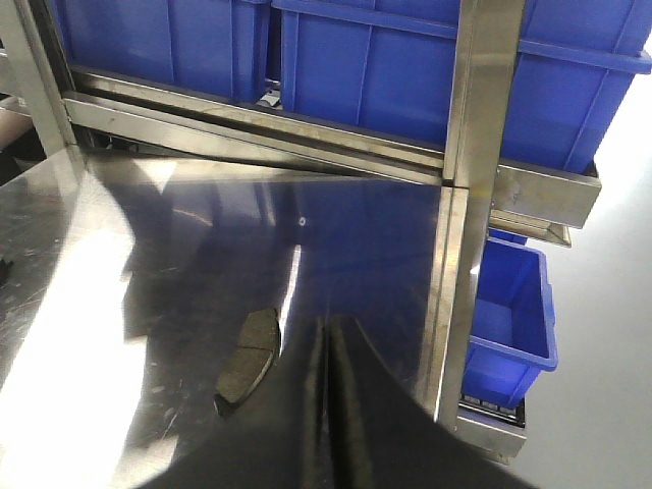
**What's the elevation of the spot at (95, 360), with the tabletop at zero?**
Approx. 0.0 centimeters.

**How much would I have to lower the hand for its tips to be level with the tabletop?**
Approx. 23.5 centimeters.

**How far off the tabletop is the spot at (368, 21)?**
Approx. 18.4 centimeters.

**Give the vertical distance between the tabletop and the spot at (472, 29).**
Approx. 19.8 centimeters.

